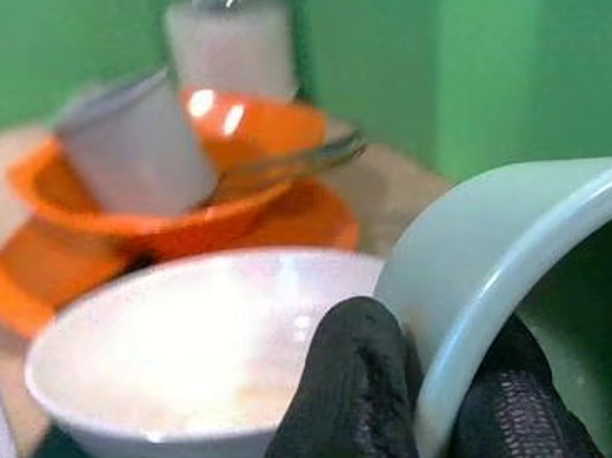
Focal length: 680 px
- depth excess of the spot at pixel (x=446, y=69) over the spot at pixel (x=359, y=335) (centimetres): 37
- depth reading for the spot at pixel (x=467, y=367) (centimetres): 7
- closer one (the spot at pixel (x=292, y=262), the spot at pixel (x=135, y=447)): spot at pixel (x=135, y=447)
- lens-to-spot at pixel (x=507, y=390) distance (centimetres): 7
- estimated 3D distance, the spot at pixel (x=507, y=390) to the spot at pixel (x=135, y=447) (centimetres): 17
